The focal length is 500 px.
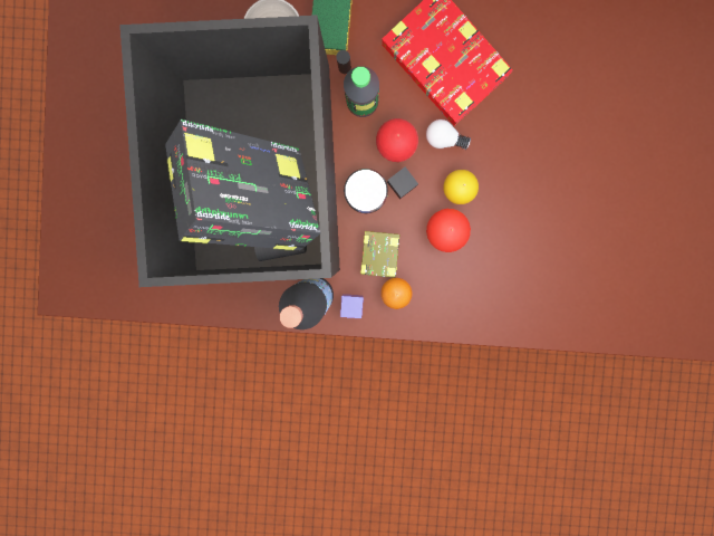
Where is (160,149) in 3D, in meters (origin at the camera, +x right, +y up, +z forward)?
(-0.334, 0.202, 0.857)

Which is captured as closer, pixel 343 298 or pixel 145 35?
pixel 145 35

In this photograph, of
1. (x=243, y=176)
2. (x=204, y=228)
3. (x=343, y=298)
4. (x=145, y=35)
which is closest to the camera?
(x=204, y=228)

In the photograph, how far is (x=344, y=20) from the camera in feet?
3.081

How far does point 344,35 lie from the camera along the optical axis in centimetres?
94.1

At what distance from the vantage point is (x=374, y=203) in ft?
3.127

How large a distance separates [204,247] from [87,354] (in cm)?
112.8

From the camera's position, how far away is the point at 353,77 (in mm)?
832

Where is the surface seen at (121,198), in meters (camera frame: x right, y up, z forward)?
(-0.467, 0.138, 1.002)

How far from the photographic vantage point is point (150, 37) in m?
0.783

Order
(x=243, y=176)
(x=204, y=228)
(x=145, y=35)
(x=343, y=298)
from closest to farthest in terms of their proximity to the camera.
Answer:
(x=204, y=228)
(x=243, y=176)
(x=145, y=35)
(x=343, y=298)

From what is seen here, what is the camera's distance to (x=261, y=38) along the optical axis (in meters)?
0.802

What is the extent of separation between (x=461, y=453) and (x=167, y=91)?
1531 millimetres

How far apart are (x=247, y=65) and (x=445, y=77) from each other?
14.60 inches

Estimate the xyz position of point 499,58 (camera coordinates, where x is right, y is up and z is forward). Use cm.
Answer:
(27.1, 39.8, 93.8)

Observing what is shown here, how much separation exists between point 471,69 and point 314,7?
31.9 centimetres

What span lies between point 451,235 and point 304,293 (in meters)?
0.303

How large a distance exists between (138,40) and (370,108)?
15.74 inches

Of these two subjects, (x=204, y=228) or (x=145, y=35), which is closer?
(x=204, y=228)

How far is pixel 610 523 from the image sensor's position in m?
1.809

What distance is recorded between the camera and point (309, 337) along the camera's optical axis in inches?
71.11

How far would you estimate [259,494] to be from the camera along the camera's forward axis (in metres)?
1.841
